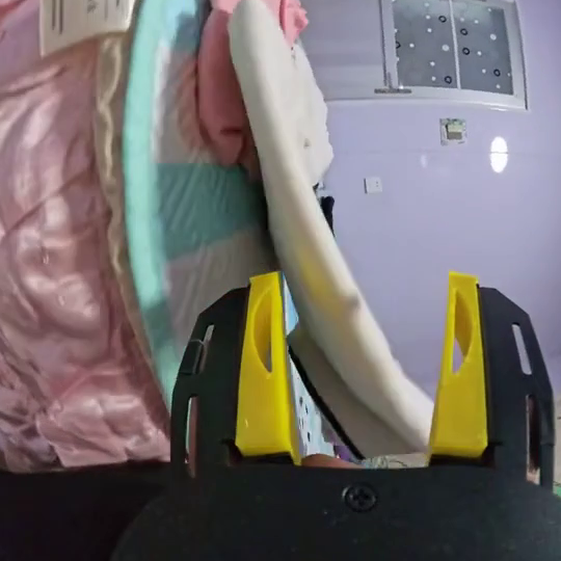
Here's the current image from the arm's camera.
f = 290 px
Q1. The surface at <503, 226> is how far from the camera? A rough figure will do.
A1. approximately 1.8 m

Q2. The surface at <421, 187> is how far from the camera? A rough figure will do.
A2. approximately 1.8 m

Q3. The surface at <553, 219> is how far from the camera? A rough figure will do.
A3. approximately 1.6 m

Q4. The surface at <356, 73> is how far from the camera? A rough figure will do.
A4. approximately 1.7 m

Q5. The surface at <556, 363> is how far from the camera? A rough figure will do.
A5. approximately 1.9 m

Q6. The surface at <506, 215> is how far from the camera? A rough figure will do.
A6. approximately 1.8 m

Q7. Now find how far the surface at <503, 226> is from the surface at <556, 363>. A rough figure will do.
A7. approximately 1.6 m

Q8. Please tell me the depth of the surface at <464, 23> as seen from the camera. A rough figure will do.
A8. approximately 1.3 m

